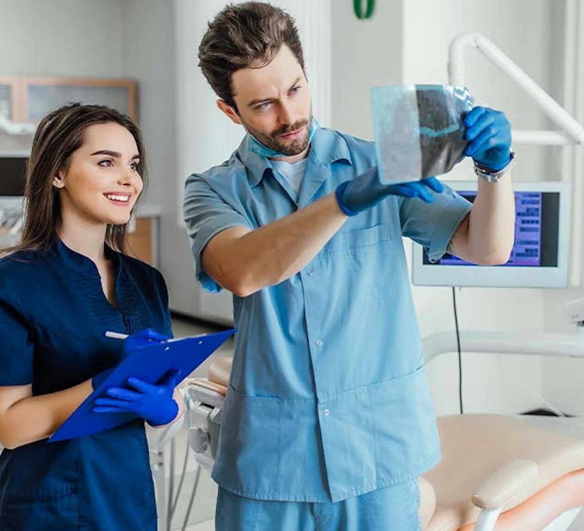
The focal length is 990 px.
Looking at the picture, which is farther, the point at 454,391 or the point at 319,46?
the point at 319,46

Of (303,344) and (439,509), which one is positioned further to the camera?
(439,509)

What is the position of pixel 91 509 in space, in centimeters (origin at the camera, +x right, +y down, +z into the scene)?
(-30, 36, 148)

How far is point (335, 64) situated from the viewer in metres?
3.51

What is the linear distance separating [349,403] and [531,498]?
1.07m

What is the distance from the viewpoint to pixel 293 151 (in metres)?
1.43

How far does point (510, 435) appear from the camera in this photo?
8.44 ft

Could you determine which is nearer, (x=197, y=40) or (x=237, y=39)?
(x=237, y=39)

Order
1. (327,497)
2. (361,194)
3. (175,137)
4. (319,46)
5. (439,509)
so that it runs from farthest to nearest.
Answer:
(175,137) → (319,46) → (439,509) → (327,497) → (361,194)

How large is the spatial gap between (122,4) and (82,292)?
564cm

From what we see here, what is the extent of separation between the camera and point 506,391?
12.8 ft

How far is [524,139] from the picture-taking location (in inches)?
101

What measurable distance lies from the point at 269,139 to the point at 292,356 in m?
0.31

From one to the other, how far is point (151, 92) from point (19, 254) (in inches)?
207

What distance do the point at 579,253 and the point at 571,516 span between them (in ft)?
4.45

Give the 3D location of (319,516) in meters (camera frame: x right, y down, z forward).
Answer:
(0.04, 0.36, 1.43)

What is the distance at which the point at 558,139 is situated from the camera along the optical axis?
2.66 metres

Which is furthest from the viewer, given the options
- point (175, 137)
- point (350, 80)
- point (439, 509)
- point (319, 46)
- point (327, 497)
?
point (175, 137)

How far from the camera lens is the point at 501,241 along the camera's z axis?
1.36m

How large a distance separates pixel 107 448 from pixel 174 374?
15 cm

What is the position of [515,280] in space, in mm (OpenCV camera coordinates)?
(634, 44, 2818)

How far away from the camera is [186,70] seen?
554cm

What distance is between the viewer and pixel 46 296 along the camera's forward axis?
146cm
